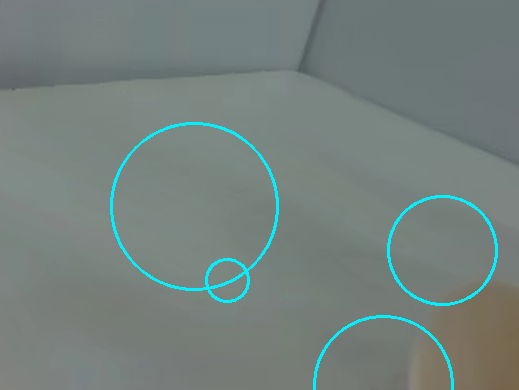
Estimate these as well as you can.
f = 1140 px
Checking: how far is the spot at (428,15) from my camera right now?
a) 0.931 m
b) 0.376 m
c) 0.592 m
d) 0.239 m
a)
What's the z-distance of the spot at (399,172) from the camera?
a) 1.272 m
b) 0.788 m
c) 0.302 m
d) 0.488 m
b)
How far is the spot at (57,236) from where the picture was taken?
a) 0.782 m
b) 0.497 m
b)
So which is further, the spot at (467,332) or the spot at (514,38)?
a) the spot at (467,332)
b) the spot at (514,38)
b)
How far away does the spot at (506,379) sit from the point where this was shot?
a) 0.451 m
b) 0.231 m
a)
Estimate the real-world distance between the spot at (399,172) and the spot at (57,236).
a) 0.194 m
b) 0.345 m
b)
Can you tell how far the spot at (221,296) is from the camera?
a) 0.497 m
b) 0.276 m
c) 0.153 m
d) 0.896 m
a)
